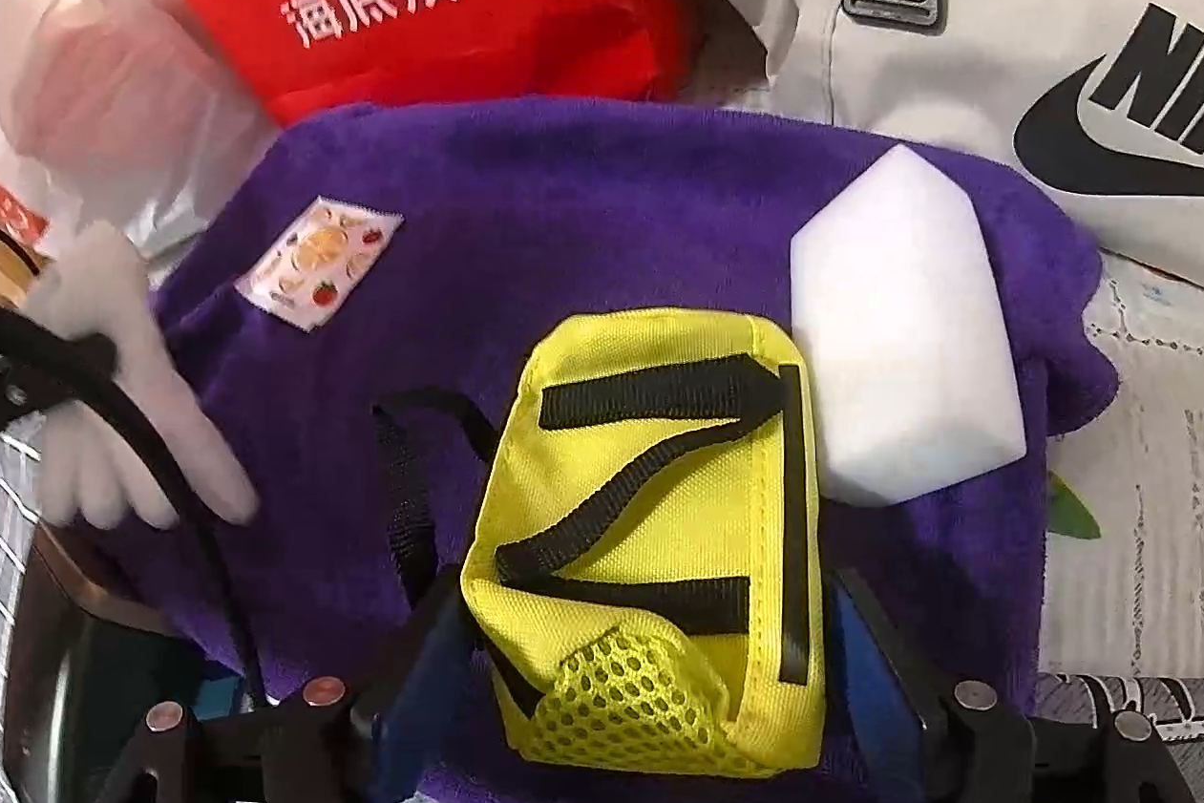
Sliding the white sponge over to the yellow pouch would move it in the image in this vertical direction: down.
Vertical direction of the beige Nike bag at 1068,13 from the white sponge in the frame: up
Relative to the yellow pouch, the white sponge is on the right in the image.
Left/right direction to push the beige Nike bag at 1068,13 to the yellow pouch: left.
